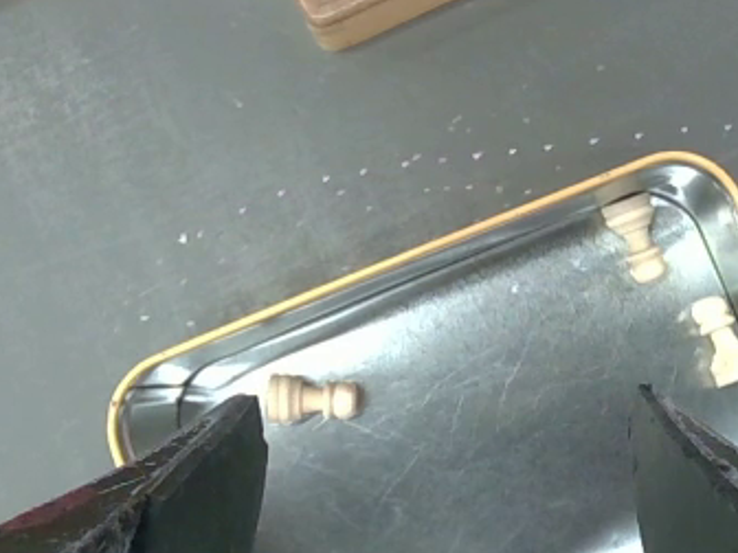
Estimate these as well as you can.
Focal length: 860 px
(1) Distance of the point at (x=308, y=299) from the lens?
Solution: 23.5 centimeters.
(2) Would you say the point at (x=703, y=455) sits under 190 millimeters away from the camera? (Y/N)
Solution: Y.
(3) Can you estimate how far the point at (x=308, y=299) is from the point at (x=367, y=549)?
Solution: 9.2 centimeters.
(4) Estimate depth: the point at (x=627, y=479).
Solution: 26.5 centimeters.
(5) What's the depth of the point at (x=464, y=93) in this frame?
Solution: 29.1 centimeters.
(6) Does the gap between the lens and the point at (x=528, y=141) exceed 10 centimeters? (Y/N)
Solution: Y.
